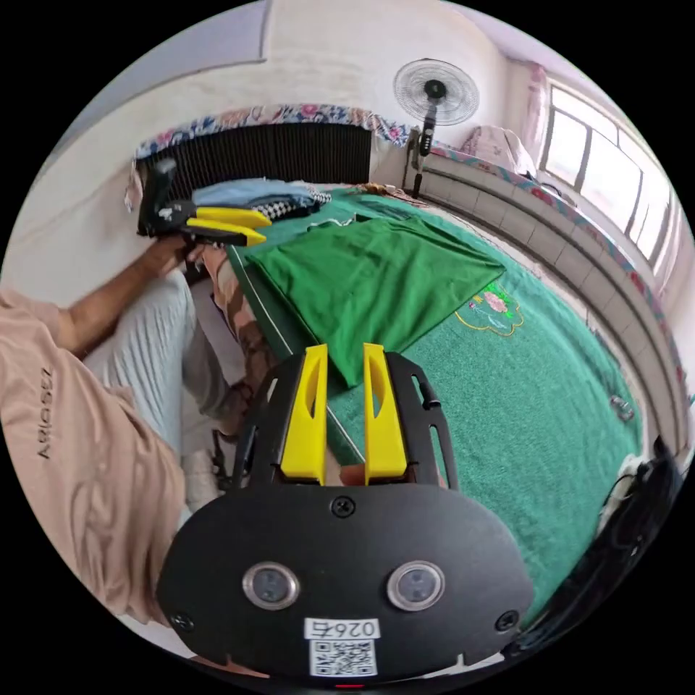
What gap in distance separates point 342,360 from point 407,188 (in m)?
1.99

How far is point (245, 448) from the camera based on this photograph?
0.07 meters

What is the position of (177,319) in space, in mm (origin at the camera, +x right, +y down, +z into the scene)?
(-376, -73, 350)

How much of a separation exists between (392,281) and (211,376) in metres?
0.52

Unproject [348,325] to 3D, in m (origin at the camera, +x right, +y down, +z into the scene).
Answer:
(0.000, -0.044, 0.319)

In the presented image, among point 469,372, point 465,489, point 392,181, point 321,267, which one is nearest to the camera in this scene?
point 465,489

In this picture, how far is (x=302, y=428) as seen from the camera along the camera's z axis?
0.07 meters

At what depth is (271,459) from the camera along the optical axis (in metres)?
0.06

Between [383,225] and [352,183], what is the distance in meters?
0.96

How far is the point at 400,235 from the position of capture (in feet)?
1.70

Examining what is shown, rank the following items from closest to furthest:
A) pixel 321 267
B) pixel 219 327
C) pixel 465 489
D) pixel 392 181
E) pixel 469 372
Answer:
pixel 465 489, pixel 469 372, pixel 321 267, pixel 219 327, pixel 392 181

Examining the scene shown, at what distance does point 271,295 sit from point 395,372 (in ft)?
1.07

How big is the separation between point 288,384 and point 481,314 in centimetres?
43.7

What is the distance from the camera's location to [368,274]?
41.1 cm

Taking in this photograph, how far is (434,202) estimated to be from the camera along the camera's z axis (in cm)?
133.2

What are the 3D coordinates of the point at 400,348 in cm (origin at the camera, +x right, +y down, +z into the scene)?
(8.0, -0.7, 30.8)

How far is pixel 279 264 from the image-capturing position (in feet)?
1.24

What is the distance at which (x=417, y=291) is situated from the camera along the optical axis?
0.39 meters

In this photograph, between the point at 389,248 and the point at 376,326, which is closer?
the point at 376,326

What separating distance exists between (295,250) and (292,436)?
46.0 centimetres

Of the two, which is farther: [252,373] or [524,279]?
[524,279]

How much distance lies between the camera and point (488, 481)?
0.639 feet

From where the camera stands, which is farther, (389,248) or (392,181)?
(392,181)
